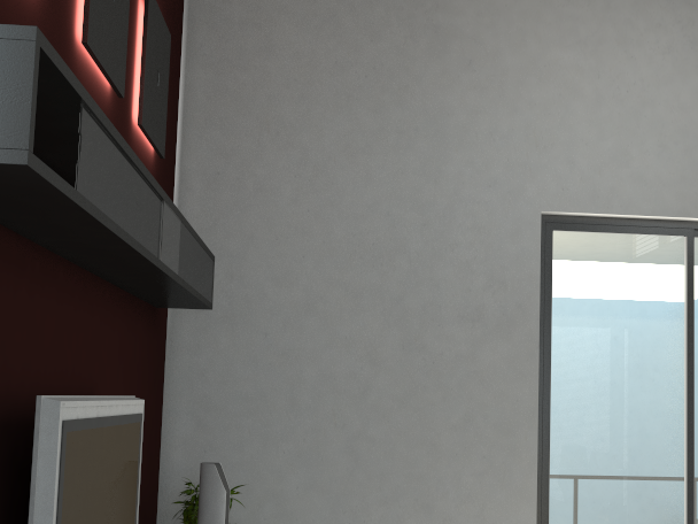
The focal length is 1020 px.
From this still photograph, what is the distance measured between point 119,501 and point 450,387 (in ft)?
8.90

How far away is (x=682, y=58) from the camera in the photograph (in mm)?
6449

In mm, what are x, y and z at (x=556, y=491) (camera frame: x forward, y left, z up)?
(6173, -1278, -1415)

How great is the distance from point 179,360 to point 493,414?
6.26 ft

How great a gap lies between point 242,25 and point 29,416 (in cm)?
364

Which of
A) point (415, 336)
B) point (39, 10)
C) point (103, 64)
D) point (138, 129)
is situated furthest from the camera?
point (415, 336)

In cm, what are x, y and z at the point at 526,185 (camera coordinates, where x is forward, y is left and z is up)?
(632, -111, 48)

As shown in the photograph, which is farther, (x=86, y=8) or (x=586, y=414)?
(x=586, y=414)

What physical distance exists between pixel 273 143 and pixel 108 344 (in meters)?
2.17

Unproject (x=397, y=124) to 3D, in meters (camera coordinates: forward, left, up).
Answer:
(6.34, -0.31, 0.85)

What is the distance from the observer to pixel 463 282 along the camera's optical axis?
6225mm

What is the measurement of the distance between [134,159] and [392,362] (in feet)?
10.1

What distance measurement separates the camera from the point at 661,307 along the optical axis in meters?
6.34

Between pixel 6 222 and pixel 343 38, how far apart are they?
12.4 ft

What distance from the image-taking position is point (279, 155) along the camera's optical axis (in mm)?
6301

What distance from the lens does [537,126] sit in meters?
6.37

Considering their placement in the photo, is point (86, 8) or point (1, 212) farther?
point (86, 8)

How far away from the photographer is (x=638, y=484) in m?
6.19

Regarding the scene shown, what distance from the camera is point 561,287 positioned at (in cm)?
634

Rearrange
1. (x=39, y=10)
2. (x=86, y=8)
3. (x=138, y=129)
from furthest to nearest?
(x=138, y=129) > (x=86, y=8) > (x=39, y=10)

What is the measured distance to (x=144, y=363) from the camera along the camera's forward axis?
17.8 feet

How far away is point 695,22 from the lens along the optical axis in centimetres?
648

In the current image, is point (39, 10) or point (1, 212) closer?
point (1, 212)
